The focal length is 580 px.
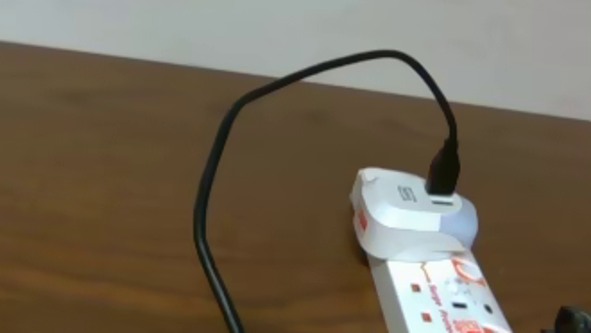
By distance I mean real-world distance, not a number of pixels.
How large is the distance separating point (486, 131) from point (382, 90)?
0.116 meters

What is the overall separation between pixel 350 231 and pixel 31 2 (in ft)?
1.313

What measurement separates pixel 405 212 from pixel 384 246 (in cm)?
2.4

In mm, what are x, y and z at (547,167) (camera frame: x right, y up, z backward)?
(225, 0, -547)

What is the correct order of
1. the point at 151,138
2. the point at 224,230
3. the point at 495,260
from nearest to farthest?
the point at 224,230
the point at 495,260
the point at 151,138

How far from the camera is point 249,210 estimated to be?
412 millimetres

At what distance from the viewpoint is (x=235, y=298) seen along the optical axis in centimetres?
33.8

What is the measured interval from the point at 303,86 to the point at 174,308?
1.112ft

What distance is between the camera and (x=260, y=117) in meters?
0.534

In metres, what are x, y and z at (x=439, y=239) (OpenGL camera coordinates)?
(0.082, -0.042, -0.347)

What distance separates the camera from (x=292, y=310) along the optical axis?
33.7cm

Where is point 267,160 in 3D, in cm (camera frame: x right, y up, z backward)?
(-2.4, 0.5, -47.4)

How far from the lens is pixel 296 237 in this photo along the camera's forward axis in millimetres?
396

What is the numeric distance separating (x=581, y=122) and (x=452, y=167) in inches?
14.64

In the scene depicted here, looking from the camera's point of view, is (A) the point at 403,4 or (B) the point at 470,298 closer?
(B) the point at 470,298

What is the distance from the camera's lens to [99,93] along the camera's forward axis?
1.718 feet

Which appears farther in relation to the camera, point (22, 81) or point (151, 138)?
point (22, 81)

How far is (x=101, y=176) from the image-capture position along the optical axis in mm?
415

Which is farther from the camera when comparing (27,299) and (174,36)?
(174,36)

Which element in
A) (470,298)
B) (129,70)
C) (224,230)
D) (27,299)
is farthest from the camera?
(129,70)

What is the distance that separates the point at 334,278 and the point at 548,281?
150 mm

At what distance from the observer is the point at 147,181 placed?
0.421 meters

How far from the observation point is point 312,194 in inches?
17.39
